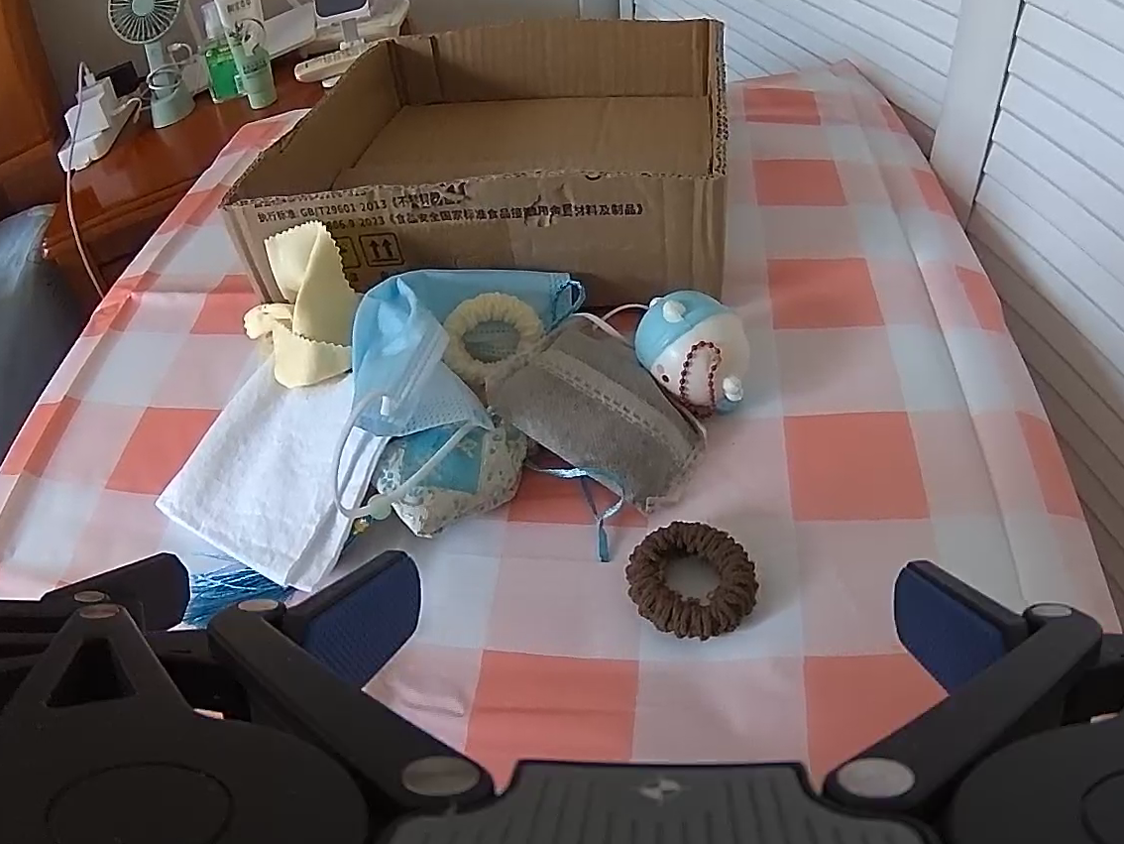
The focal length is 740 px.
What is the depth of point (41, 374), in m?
0.54
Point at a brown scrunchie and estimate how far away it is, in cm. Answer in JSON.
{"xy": [687, 618], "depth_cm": 24.2}
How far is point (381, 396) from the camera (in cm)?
25.2
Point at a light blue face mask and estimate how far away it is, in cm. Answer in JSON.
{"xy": [406, 394], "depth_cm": 25.3}
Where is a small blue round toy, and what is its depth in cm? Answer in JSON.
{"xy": [693, 344], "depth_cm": 29.5}
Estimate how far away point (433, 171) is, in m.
0.45
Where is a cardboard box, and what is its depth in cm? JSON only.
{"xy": [572, 148], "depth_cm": 45.9}
